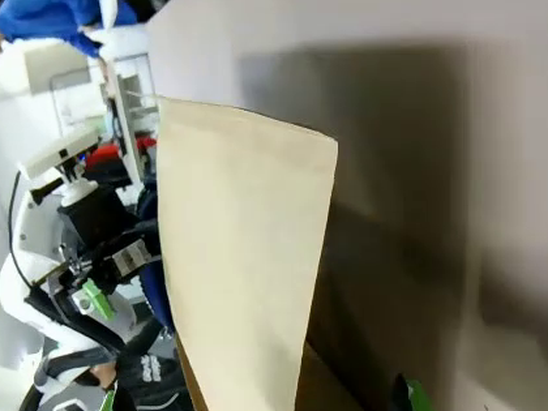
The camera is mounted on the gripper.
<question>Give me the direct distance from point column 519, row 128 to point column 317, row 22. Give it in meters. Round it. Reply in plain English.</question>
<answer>Going straight from point column 519, row 128 to point column 317, row 22 covers 0.12 metres.</answer>
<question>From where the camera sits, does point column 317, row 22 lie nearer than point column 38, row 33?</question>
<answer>yes</answer>
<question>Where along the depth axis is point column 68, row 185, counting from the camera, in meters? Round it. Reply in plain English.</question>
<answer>In this image, the depth of point column 68, row 185 is roughly 0.43 metres.</answer>
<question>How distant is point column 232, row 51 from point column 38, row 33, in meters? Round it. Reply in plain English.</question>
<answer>The estimated distance from point column 232, row 51 to point column 38, row 33 is 1.98 metres.</answer>
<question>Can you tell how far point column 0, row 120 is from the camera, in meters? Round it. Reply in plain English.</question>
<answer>Measured from the camera, point column 0, row 120 is 5.09 metres away.</answer>
